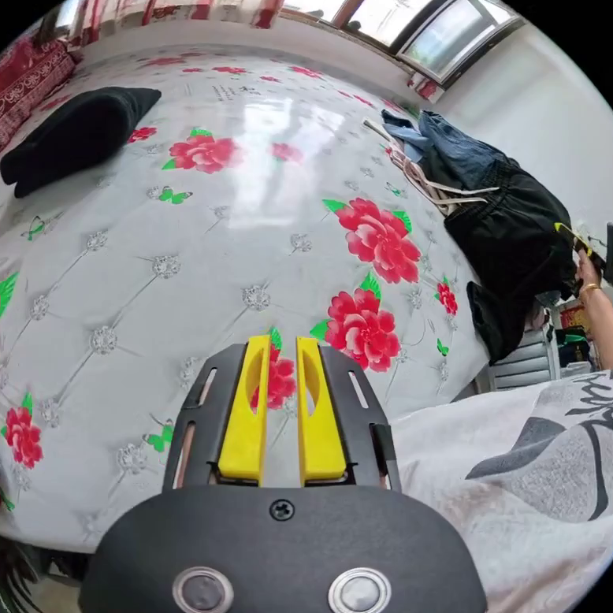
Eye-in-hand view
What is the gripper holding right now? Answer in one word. Nothing
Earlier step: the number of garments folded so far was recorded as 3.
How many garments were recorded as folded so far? 3 garments
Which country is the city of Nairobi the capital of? Nairobi is the capital of Kenya.
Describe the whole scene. A gripper with two yellow-tipped fingers points at a pale, shiny surface printed with red flowers and green butterflies. A folded dark cloth lies on the left, and a pile of black and blue clothing lies on the right. A person in a pale shirt with a dark print is at the right edge, and there are windows in the background.
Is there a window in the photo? Yes, near the top.
Depth to the flowered bed cover at pixel [166, 269], please. (in mm) 231 mm
